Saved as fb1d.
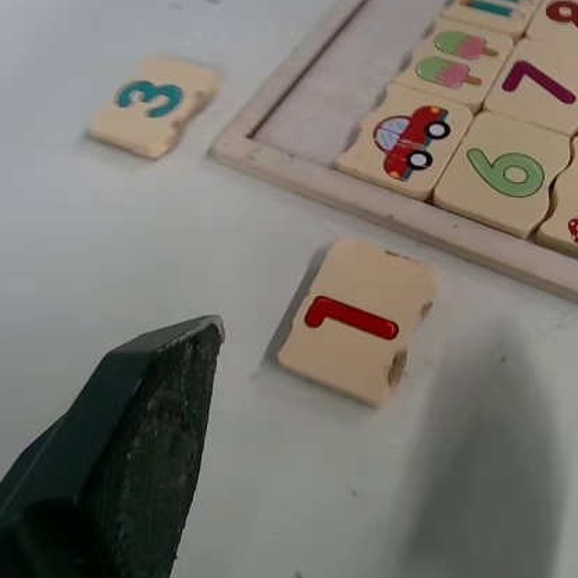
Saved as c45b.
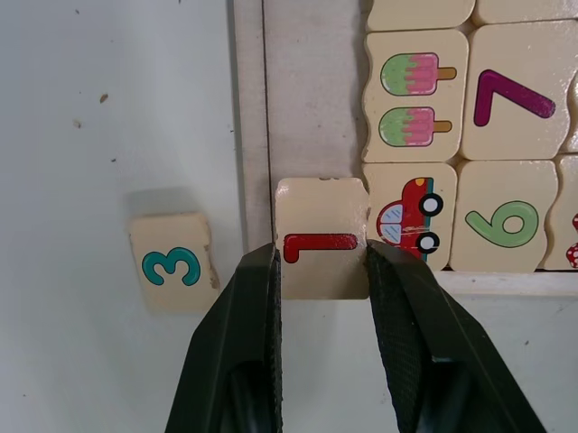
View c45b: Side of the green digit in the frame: right.
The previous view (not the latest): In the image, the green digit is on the right.
